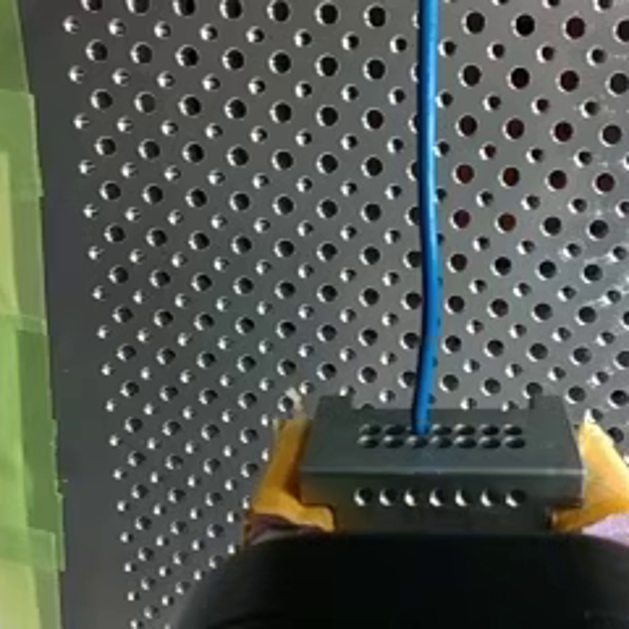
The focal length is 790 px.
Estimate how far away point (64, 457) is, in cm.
41.9
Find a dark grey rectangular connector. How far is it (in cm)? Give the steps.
Position in the image: (475, 478)
Edge pixels: (302, 463), (580, 463)
Span in pixels = 580 - 302 = 278 px
True span: about 4.0 cm
Distance from the camera = focal length * true span / span in pixels = 790 * 4.0 / 278 = 11.4 cm
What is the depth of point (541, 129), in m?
0.331
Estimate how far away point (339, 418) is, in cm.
12.3
